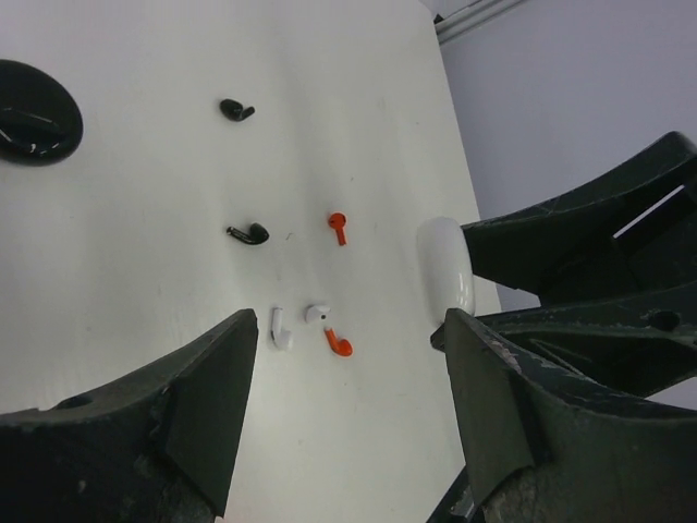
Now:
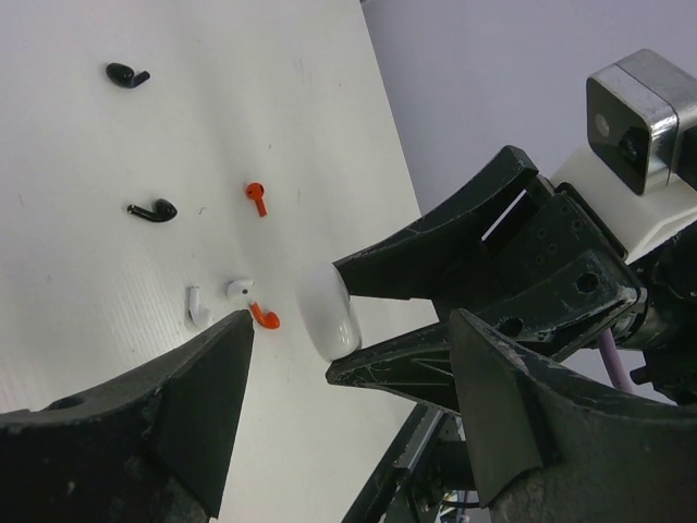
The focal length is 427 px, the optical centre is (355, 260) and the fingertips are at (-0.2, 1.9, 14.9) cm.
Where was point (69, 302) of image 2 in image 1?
[173, 313]
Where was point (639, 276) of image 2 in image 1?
out of view
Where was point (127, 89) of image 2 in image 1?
[236, 122]
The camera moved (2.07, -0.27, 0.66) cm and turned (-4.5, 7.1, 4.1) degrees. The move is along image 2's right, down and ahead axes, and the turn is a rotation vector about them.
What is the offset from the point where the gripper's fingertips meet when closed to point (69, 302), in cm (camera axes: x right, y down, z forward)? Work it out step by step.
In image 1: (173, 313)
Lens distortion: small
Without the rotation = (173, 313) rotated by (4.5, -7.1, -4.1) degrees = (112, 297)
Parallax in x = 112 - 69 = 43 px
Pixels from centre = 112 - 355 = -243 px
Depth = (focal length · move right - pixels from centre · move ahead) / parallax = (427 · 2.07 - (-243) · 0.66) / 43 = (883.89 - (-160.38)) / 43 = 1044.27 / 43 = 24.3 cm
Right of the camera ≈ -16.6 cm
Down from the camera ≈ 2.4 cm
From the fingertips = (right, down, depth) - fingertips = (-16.6, 2.4, 24.3) - (-0.2, 1.9, 14.9) = (-16.4, 0.5, 9.4) cm
Would closing now pinch that exact spot? no
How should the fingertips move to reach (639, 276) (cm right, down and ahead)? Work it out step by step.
In image 1: out of view, so can't triangulate
Estimated depth ≈ 22.4 cm
Right of the camera ≈ 15.2 cm
Down from the camera ≈ 0.8 cm
From the fingertips = (right, down, depth) - fingertips = (15.2, 0.8, 22.4) - (-0.2, 1.9, 14.9) = (15.4, -1.1, 7.5) cm
Would closing now pinch that exact spot? no
